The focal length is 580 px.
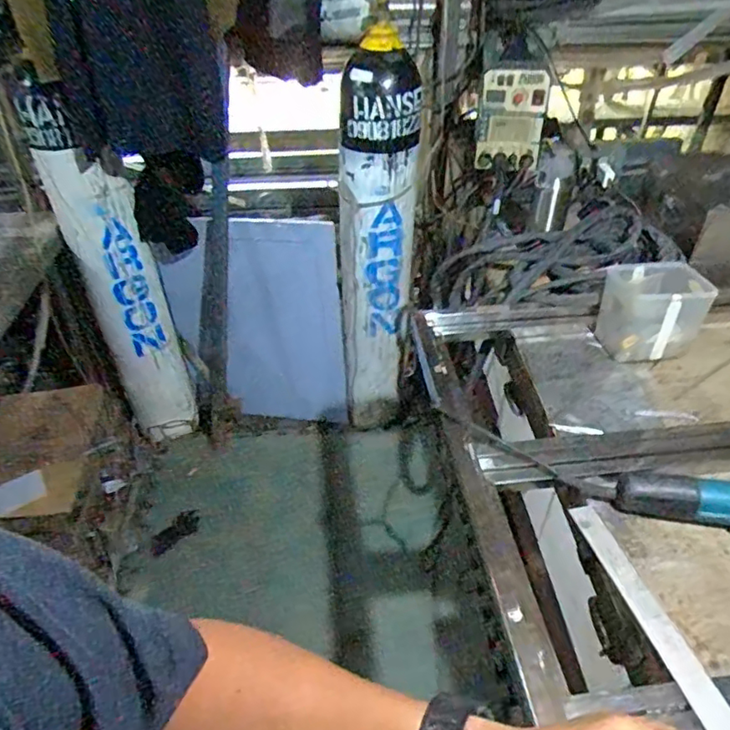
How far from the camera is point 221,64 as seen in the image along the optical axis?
1.495 metres

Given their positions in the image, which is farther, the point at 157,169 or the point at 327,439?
the point at 327,439

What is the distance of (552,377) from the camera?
113.5 cm

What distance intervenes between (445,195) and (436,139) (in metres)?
0.185

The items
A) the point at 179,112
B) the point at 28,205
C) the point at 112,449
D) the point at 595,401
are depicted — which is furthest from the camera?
the point at 112,449

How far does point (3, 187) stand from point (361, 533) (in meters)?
1.521

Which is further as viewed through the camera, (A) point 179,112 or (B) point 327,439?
(B) point 327,439

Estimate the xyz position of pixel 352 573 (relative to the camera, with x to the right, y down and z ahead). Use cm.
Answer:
(-3.5, 59.9, 167.7)

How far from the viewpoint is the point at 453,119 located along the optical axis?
1608 millimetres

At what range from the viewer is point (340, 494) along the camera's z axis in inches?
75.57

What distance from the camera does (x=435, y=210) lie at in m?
1.794

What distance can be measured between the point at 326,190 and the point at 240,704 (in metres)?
2.045

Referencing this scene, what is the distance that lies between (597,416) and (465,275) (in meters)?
0.509

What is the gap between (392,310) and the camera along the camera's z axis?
1774 mm

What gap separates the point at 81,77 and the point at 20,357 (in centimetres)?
109.0

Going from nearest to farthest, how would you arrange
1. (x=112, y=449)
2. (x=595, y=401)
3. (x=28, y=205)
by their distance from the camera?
1. (x=595, y=401)
2. (x=28, y=205)
3. (x=112, y=449)

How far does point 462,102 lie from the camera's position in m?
1.577

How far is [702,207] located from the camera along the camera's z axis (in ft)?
4.145

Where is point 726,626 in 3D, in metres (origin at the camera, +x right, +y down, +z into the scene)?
(0.464, 0.335, 0.749)

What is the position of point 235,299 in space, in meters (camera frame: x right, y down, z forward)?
(-0.406, -0.205, 1.825)

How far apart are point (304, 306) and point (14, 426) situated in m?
1.012

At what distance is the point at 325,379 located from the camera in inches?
78.66

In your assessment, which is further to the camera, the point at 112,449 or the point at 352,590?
the point at 112,449
